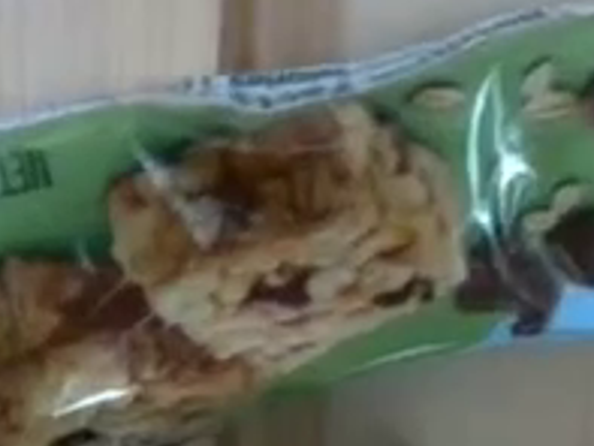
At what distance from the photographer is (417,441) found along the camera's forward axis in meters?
0.096

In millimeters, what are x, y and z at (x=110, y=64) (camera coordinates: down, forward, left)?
(-13, 86, 15)

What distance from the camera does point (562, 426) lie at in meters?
0.094

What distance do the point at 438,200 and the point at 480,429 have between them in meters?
0.026

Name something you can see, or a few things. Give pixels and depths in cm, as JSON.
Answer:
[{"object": "green-and-red chocolate chip bar", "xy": [321, 239], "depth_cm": 8.4}]

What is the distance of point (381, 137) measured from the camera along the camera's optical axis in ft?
0.275

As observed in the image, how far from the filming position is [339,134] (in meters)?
0.084

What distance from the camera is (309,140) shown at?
3.32 inches

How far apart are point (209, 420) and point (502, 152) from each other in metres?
0.034

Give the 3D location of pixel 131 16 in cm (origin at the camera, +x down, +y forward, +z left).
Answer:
(-1.7, 8.6, 1.3)

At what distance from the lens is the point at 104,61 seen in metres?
0.086

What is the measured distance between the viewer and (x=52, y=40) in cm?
8.6

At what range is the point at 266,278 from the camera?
8.5 centimetres
